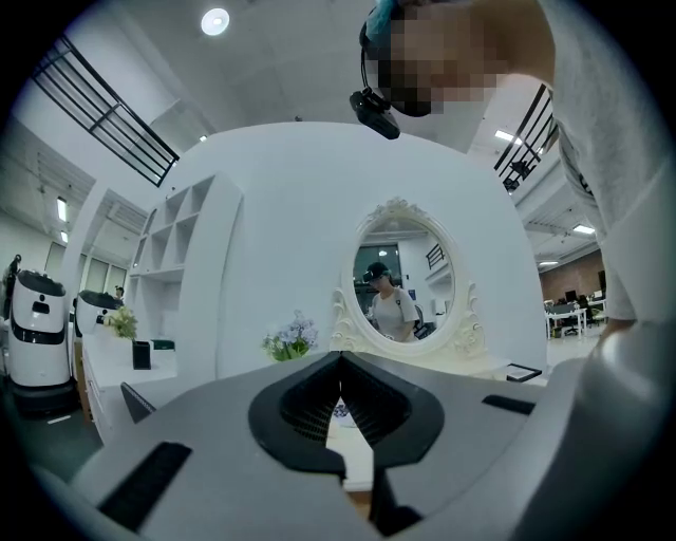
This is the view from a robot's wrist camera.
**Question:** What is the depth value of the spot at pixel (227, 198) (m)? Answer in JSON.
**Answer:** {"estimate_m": 0.844}

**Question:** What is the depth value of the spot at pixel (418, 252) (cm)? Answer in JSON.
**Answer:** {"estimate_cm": 71.6}

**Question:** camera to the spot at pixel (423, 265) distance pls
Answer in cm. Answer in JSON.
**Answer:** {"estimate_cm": 69.6}

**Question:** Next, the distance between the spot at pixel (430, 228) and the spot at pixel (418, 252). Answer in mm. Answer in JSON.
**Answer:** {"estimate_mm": 128}

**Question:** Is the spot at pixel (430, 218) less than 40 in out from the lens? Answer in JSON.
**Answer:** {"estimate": true}

